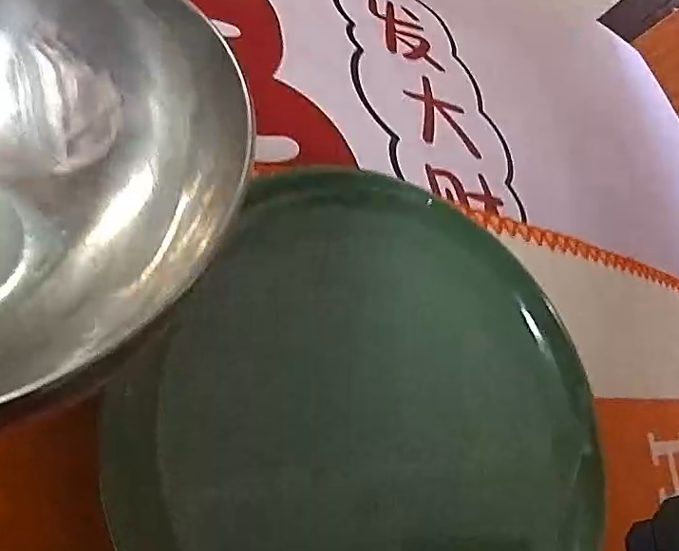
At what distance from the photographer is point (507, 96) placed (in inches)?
12.53

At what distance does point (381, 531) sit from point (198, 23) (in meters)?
0.135

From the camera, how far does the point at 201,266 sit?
9.0 centimetres

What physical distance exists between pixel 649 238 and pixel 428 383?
25.0cm

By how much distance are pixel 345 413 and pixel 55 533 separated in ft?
0.270

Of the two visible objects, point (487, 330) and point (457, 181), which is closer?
point (487, 330)

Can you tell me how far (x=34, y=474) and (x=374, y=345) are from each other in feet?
0.329

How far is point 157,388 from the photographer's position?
0.130 meters

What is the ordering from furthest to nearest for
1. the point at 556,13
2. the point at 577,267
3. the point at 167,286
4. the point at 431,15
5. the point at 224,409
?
the point at 556,13 > the point at 431,15 > the point at 577,267 > the point at 224,409 > the point at 167,286

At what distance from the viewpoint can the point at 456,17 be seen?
0.338 m

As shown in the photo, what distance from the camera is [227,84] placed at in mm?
114

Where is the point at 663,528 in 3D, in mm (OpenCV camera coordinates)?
(90, 60, 130)

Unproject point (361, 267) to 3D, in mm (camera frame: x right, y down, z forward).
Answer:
(7, -2, 178)

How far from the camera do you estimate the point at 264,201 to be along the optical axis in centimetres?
16.5

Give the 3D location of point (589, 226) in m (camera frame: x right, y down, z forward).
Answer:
(0.136, -0.033, 0.301)

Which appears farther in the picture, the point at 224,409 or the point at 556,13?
the point at 556,13

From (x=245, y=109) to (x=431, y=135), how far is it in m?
0.162

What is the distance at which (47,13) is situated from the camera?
11.1 centimetres

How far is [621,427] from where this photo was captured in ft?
0.803

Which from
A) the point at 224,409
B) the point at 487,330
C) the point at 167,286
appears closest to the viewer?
the point at 167,286

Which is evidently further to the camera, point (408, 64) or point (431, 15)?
point (431, 15)

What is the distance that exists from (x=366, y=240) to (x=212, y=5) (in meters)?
0.131

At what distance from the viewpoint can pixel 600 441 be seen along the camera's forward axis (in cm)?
19.7
